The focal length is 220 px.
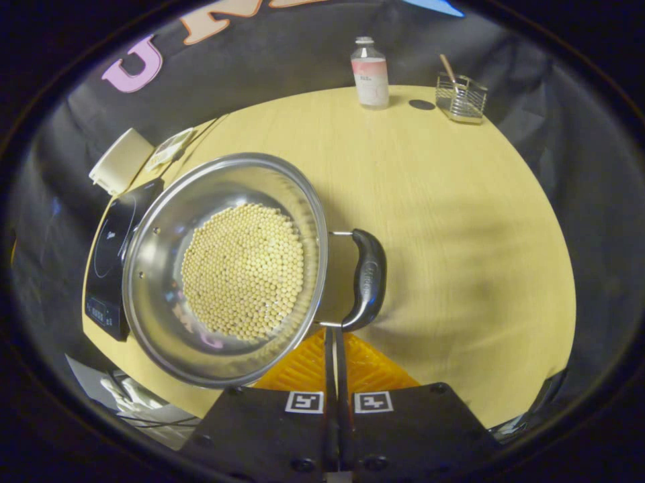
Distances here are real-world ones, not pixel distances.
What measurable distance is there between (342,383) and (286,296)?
0.141 m

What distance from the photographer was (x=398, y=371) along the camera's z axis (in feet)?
0.274

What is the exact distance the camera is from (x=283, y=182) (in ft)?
0.696

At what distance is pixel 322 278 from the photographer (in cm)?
14.2

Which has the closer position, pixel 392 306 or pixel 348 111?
pixel 392 306

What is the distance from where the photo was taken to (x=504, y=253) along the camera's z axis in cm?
17.9

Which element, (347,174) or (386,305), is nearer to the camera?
(386,305)

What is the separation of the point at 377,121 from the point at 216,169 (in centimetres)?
28.2

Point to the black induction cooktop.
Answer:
[111,254]

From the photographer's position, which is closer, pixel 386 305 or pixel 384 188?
pixel 386 305

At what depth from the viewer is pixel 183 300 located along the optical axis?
23.3 centimetres

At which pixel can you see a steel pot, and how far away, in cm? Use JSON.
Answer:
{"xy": [171, 221], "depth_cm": 24.4}

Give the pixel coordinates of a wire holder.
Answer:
(460, 97)

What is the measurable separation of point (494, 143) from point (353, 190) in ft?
0.954

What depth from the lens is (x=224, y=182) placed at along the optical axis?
240mm

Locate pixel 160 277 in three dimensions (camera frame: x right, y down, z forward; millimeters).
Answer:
(-227, 54, 233)

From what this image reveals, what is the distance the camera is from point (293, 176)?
18.6 cm

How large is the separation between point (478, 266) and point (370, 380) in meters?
0.180

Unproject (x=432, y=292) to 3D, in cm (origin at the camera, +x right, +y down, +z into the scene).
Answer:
(10.6, 5.5, 18.4)

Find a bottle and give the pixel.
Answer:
[371, 74]

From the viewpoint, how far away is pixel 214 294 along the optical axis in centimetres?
22.9
